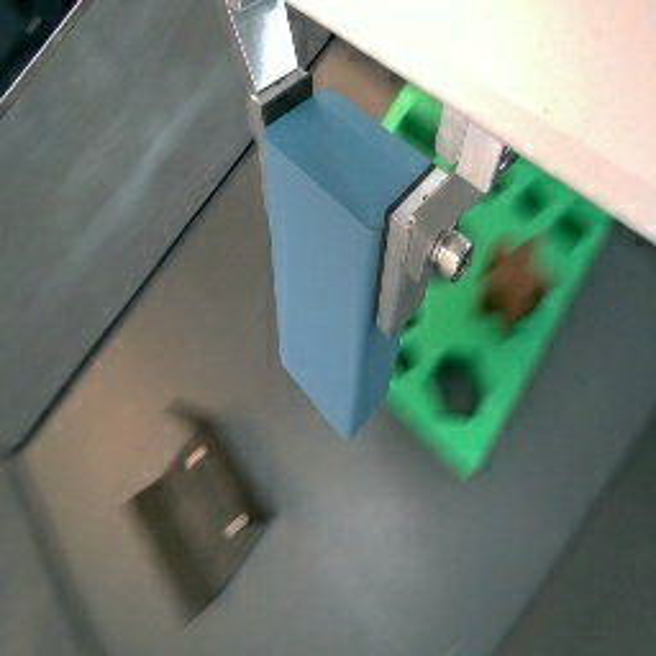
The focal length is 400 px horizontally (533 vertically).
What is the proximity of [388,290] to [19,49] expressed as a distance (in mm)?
535

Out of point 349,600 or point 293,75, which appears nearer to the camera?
point 293,75

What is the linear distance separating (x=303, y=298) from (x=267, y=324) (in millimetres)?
322

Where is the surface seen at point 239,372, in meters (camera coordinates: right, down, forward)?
(-0.095, 0.040, 0.470)

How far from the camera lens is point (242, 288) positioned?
49.3 cm

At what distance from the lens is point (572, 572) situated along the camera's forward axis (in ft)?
1.114

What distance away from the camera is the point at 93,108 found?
47.2 cm

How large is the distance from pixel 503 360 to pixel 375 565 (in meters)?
0.192

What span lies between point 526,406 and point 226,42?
1.555 feet

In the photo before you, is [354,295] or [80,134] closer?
[354,295]

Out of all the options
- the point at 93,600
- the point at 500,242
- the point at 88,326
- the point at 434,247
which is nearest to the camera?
the point at 434,247

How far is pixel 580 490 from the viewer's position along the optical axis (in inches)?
14.36

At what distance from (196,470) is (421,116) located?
0.388 metres

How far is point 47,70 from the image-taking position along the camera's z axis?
0.453 m

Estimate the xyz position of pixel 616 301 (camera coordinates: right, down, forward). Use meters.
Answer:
(0.293, -0.020, 0.392)

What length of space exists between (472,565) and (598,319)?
21.9 cm

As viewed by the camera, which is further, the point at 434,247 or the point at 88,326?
the point at 88,326

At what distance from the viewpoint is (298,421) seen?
44.1 cm

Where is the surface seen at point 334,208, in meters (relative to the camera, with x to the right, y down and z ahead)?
(0.004, -0.027, 0.120)

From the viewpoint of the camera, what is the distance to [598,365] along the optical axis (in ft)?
1.259

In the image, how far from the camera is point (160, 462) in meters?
0.468

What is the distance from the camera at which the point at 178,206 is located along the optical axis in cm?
51.8

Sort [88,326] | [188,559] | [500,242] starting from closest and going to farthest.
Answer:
[500,242], [188,559], [88,326]
